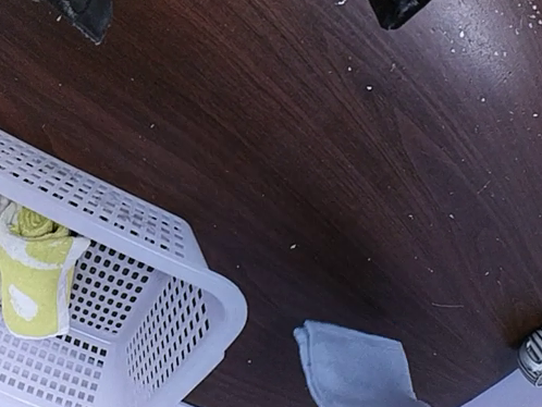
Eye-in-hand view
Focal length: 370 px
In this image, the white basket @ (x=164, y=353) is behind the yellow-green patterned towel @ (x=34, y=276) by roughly 44 mm.
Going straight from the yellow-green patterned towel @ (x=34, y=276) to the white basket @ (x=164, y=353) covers 123 mm.
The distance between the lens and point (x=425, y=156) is 295 mm.
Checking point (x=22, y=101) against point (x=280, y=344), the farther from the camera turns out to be point (x=280, y=344).
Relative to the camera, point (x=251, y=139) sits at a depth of 271 mm.
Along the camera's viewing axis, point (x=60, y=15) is 202 mm out.
